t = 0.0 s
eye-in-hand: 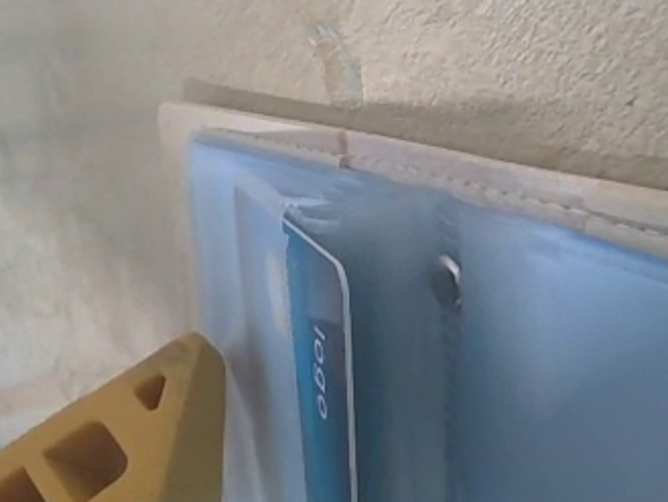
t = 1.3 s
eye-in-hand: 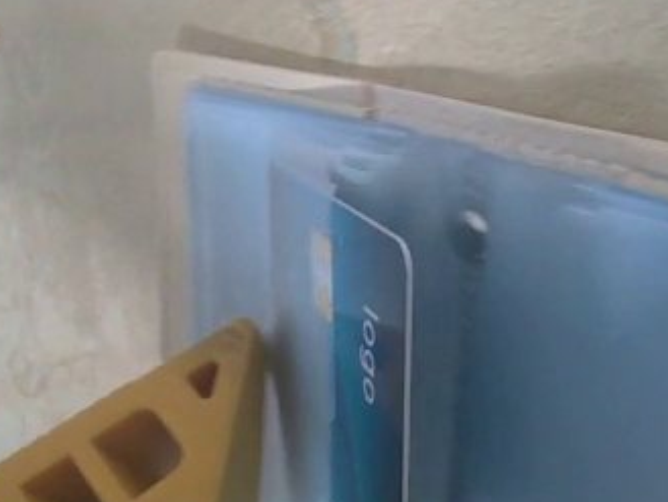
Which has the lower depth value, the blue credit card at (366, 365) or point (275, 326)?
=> the blue credit card at (366, 365)
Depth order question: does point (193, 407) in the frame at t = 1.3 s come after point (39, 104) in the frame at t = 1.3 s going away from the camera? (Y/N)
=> N
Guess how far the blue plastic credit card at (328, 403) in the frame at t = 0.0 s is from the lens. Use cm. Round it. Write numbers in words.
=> eleven centimetres
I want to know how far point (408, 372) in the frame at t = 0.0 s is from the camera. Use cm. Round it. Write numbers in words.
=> eleven centimetres
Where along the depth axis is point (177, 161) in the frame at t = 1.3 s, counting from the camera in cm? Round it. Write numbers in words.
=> seventeen centimetres
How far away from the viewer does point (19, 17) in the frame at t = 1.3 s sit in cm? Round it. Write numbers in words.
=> twenty-three centimetres
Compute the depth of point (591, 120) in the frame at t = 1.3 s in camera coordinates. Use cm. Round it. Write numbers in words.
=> nine centimetres
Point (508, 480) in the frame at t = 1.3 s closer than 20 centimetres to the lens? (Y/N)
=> Y
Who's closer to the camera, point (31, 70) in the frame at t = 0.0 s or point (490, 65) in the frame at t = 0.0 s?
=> point (490, 65) in the frame at t = 0.0 s
